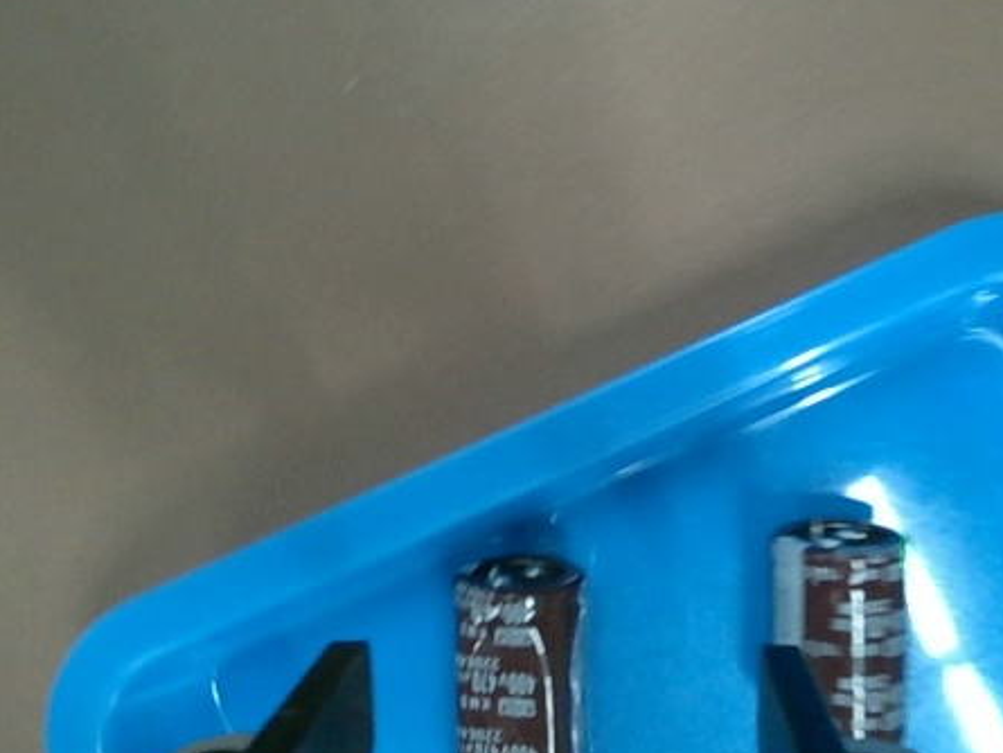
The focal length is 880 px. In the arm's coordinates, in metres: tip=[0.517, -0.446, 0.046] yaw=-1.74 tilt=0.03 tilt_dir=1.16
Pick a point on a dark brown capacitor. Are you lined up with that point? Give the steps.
Dark brown capacitor: pixel (517, 605)
Where the gripper would land: (573, 658)
Offset right in the image: about -0.011 m
Offset up in the image: about 0.013 m
Image right, in the arm's axes = (cos(yaw), sin(yaw)) = (cos(-1.74), sin(-1.74)) = (-0.168, -0.986)
Image up, in the arm's axes = (-sin(yaw), cos(yaw)) = (0.986, -0.168)
Move = offset right * image right + offset up * image up = -0.011 * (-0.168, -0.986) + 0.013 * (0.986, -0.168) = (0.015, 0.009) m
Target = tip + move = (0.517, -0.446) + (0.015, 0.009) = (0.532, -0.437) m
Length of the move = sqrt(0.015^2 + 0.009^2) = 0.017 m
Lined up (within 0.02 m)? 0.017 < 0.02, so yes
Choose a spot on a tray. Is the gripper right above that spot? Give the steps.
Tray: pixel (999, 391)
Where the gripper would land: (573, 658)
Offset right in the image: about 0.098 m
Offset up in the image: about 0.054 m
Image right, in the arm's axes = (cos(yaw), sin(yaw)) = (cos(-1.74), sin(-1.74)) = (-0.168, -0.986)
Image up, in the arm's axes = (-sin(yaw), cos(yaw)) = (0.986, -0.168)
Move = offset right * image right + offset up * image up = 0.098 * (-0.168, -0.986) + 0.054 * (0.986, -0.168) = (0.037, -0.106) m
Target = tip + move = (0.517, -0.446) + (0.037, -0.106) = (0.554, -0.552) m
Length of the move = sqrt(0.037^2 + (-0.106)^2) = 0.112 m
Lined up (within 0.02 m)? 0.112 >= 0.02, so no
